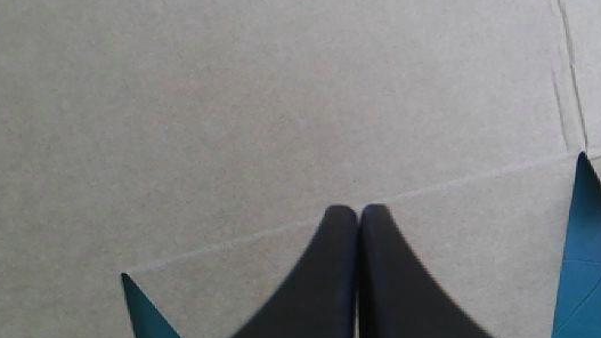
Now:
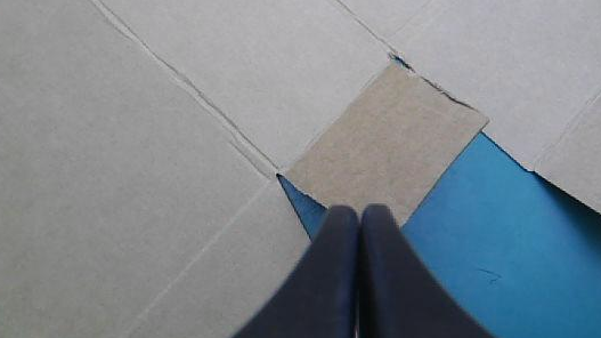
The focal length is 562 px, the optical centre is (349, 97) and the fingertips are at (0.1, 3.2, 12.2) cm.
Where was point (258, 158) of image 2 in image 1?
[572, 116]
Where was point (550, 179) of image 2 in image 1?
out of view
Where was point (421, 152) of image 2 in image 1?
out of view
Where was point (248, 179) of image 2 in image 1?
[543, 136]
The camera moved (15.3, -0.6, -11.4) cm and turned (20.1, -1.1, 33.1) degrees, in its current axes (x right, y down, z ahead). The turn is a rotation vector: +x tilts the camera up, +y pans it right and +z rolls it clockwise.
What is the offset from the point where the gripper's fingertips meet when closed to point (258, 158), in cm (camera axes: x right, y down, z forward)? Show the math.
Same point in image 1: (572, 116)
Lens distortion: small
Without the rotation = (572, 116) rotated by (-20.1, 1.1, -33.1) degrees = (622, 174)
Parallax in x = 622 - 258 = 364 px
Pixels from centre = 622 - 349 = 273 px
Depth = (focal length * move right - pixels from centre * move ahead) / parallax = (562 * 15.3 - 273 * (-11.4)) / 364 = (8598.6 - (-3112.2)) / 364 = 11710.8 / 364 = 32.2 cm
Right of the camera = (x - centre x) * depth / focal length = (258 - 349) * 32.2 / 562 = -5.2 cm
Down from the camera = (y - centre y) * depth / focal length = (158 - 97) * 32.2 / 562 = 3.5 cm
Offset = (right, down, depth) - fingertips = (-5.2, 3.5, 32.2) - (0.1, 3.2, 12.2) = (-5.3, 0.3, 20.0) cm
Between the fingers? no
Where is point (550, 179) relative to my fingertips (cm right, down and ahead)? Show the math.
Same point in image 1: out of view, so can't triangulate
Depth: about 32.1 cm
Right of the camera = (x - centre x) * depth / focal length = (550 - 349) * 32.1 / 562 = 11.5 cm
Down from the camera = (y - centre y) * depth / focal length = (179 - 97) * 32.1 / 562 = 4.7 cm
Offset = (right, down, depth) - fingertips = (11.5, 4.7, 32.1) - (0.1, 3.2, 12.2) = (11.4, 1.5, 19.9) cm
Between the fingers? no
